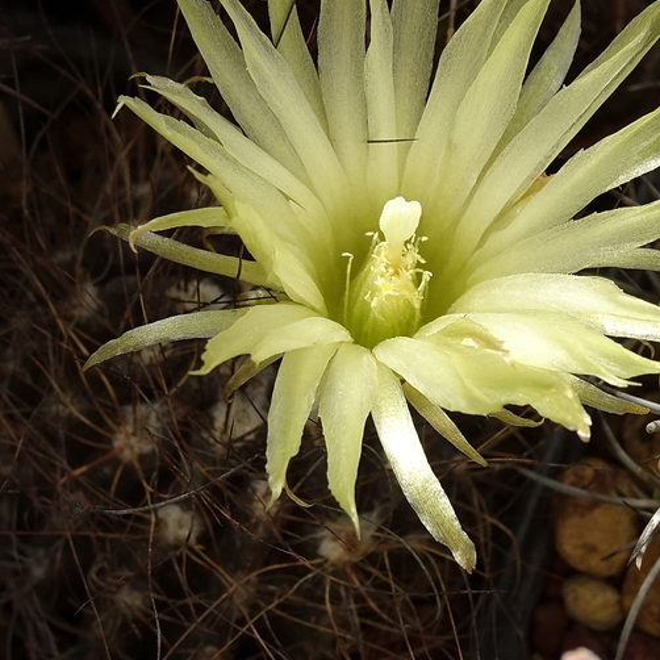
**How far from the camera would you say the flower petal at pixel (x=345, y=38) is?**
The flower petal at pixel (x=345, y=38) has a depth from the camera of 126 mm.

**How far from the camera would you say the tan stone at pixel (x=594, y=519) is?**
The tan stone at pixel (x=594, y=519) has a depth from the camera of 156 mm.

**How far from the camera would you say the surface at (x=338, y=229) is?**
The surface at (x=338, y=229) has a depth from the camera of 137 mm.

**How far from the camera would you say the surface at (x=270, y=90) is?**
The surface at (x=270, y=90) has a depth from the camera of 123 mm.

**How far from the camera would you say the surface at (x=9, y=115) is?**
The surface at (x=9, y=115) has a depth from the camera of 172 mm.

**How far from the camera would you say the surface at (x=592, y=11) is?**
The surface at (x=592, y=11) has a depth from the camera of 179 mm.

